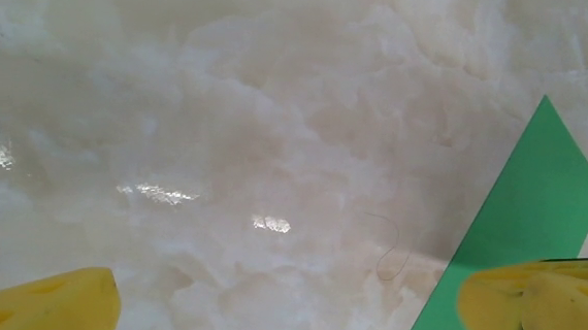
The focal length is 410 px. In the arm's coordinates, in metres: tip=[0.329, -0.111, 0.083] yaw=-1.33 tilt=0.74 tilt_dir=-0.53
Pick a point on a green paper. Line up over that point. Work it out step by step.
Green paper: at (537, 211)
Spot straight below the gripper: (219, 239)
Error right in the picture ≈ 0.199 m
Error up in the picture ≈ 0.000 m
Picture right, in the arm's axes = (cos(yaw), sin(yaw)) = (cos(-1.33), sin(-1.33)) = (0.238, -0.971)
Picture up, in the arm's axes = (-sin(yaw), cos(yaw)) = (0.971, 0.238)
Move = error right × picture right + error up × picture up = 0.199 × (0.238, -0.971) + 0.000 × (0.971, 0.238) = (0.047, -0.193) m
Target = tip + move = (0.329, -0.111) + (0.047, -0.193) = (0.376, -0.304) m
Distance to move = √(0.047² + (-0.193)²) = 0.199 m
Already lined up (within 0.02 m)? 0.199 ≥ 0.02, so no
